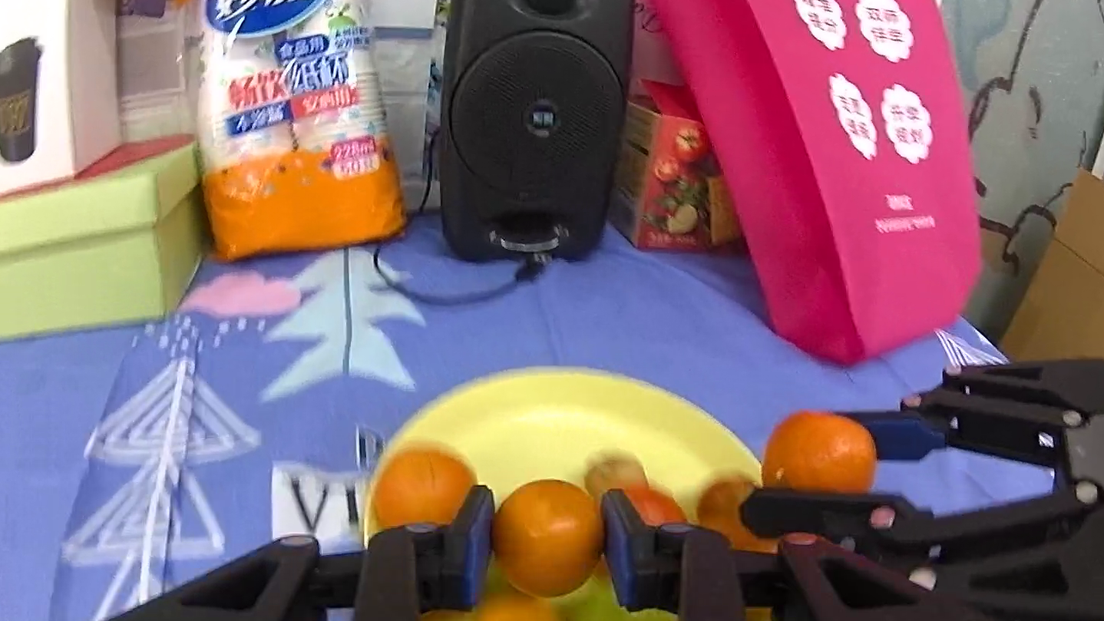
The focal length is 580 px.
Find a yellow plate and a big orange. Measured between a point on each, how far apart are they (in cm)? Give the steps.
Yellow plate: pixel (527, 425), depth ≈ 29.4 cm
Big orange: pixel (425, 484), depth ≈ 21.3 cm
Gap in the image plane ≈ 4.0 cm
Depth gap = 29.4 - 21.3 = 8.1 cm
Straight-line distance = √(gap in the image plane² + depth gap²) = √(4.0² + 8.1²) = 9.0 cm
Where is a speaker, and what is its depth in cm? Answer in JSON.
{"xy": [540, 16], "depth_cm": 32.6}
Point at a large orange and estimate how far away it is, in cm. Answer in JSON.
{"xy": [549, 526], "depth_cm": 13.4}
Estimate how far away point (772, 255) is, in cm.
38.3
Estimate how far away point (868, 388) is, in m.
0.37
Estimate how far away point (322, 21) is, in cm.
33.5
